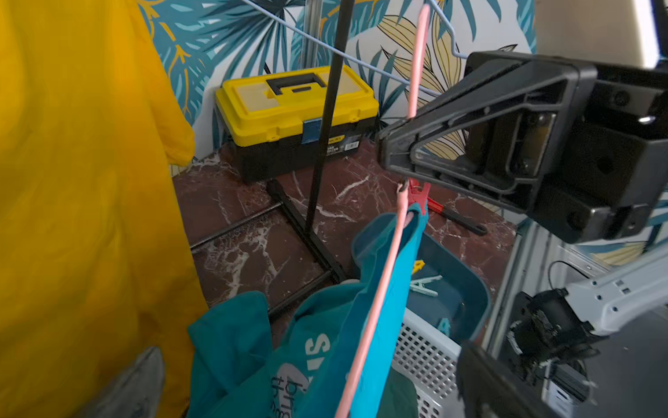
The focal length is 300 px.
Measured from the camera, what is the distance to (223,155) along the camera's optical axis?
73.2 cm

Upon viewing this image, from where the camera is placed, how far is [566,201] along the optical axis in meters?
0.142

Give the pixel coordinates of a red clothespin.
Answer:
(419, 193)

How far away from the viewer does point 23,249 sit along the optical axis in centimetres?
17.1

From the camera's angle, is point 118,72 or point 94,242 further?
point 118,72

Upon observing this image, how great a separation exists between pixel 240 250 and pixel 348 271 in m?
0.222

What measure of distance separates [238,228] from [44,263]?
42.9 centimetres

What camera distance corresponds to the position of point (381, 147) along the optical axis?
0.142 meters

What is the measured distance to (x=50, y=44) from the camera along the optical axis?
0.593 ft

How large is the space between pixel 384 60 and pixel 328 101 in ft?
1.479

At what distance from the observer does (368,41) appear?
755 millimetres

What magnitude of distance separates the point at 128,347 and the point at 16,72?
31.4 centimetres

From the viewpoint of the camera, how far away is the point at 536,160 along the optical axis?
145mm

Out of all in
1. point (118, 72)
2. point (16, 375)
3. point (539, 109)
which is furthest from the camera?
point (118, 72)

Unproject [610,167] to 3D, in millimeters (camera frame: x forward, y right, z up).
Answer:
(129, 112, 16)

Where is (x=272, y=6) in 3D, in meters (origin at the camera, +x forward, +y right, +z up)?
(0.679, -0.151, 0.463)

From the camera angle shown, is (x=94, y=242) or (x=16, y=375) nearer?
(x=16, y=375)

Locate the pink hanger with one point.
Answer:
(373,316)

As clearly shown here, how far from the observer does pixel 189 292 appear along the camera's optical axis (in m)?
0.492
